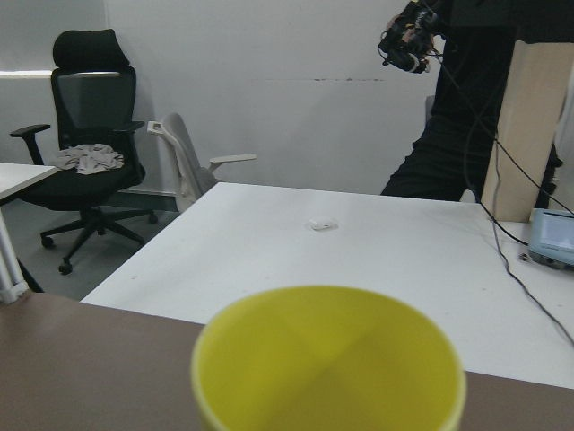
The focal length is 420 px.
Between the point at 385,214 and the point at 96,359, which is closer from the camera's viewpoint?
the point at 96,359

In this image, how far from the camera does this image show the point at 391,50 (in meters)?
1.062

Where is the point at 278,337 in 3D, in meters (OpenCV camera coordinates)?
(-0.004, 0.051, 0.179)

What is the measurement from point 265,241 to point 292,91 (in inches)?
64.11

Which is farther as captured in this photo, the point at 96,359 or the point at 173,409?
the point at 96,359

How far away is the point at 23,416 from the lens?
44.5cm

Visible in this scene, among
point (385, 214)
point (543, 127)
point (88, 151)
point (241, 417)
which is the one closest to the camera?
point (241, 417)

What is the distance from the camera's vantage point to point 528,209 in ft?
3.166

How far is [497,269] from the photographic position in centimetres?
82.0

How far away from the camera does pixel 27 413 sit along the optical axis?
1.471 feet

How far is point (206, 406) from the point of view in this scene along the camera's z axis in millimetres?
140

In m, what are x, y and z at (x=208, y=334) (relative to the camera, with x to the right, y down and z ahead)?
(-0.030, 0.045, 0.161)

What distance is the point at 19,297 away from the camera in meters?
0.626

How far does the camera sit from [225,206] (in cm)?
112.4

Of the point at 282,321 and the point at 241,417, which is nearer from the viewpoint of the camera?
the point at 241,417

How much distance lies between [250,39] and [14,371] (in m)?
2.168

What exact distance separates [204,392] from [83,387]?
41.7 centimetres

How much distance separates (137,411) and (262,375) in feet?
1.146

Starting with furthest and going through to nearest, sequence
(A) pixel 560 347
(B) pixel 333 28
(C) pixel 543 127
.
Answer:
(B) pixel 333 28 > (C) pixel 543 127 > (A) pixel 560 347

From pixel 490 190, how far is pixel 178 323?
782 millimetres

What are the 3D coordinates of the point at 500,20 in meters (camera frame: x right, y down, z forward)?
(0.415, -0.386, 0.812)

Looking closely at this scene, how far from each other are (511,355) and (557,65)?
0.586m

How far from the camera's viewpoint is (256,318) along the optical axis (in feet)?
0.585
